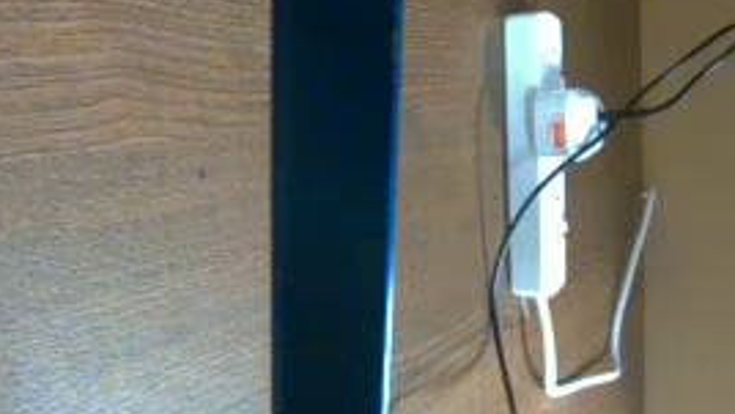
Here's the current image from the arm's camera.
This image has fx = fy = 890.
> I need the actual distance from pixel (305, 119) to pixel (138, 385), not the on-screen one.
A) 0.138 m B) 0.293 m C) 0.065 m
B) 0.293 m
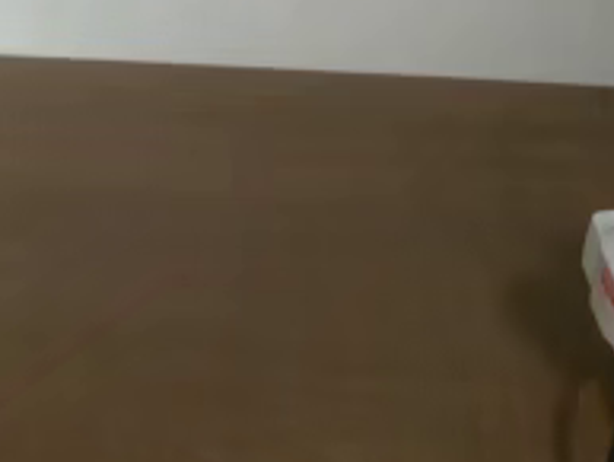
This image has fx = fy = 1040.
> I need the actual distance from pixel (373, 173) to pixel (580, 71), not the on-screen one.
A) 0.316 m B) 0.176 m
B) 0.176 m
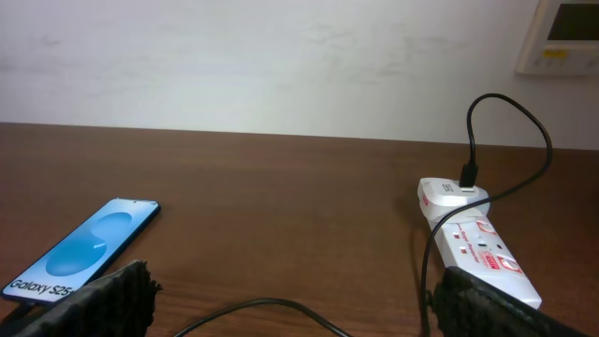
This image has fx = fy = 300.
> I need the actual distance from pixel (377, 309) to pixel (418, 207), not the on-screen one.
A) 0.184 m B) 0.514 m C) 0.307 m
A) 0.184 m
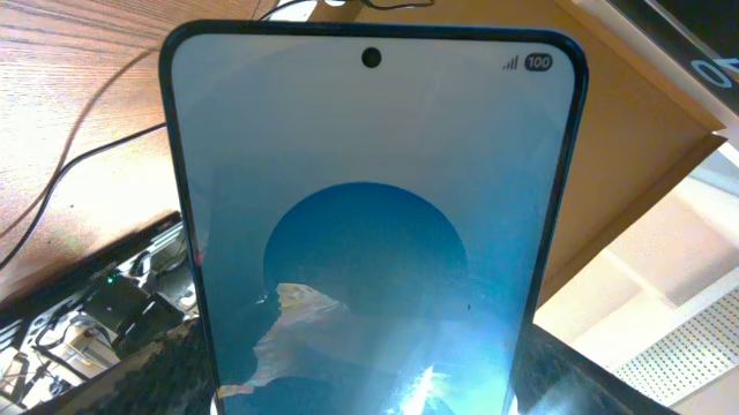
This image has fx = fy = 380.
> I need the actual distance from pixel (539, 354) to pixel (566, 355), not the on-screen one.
0.010 m.
